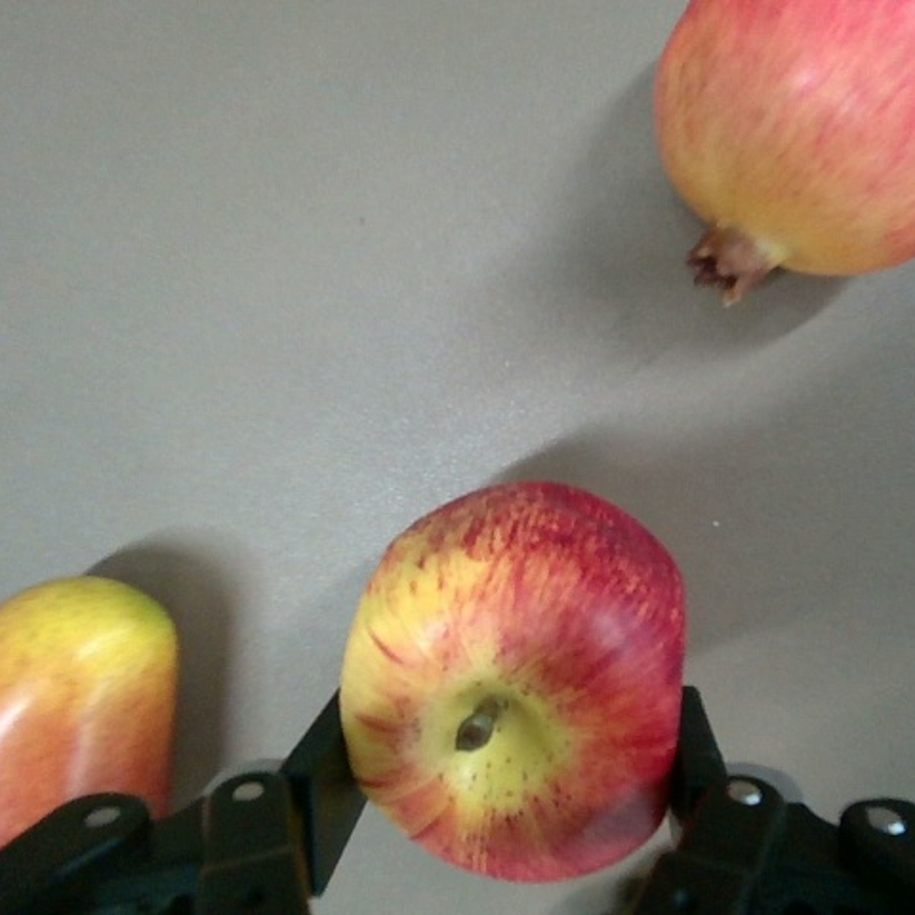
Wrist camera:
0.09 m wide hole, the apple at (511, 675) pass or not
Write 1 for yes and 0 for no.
1
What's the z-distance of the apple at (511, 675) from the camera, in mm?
Somewhere near 121 mm.
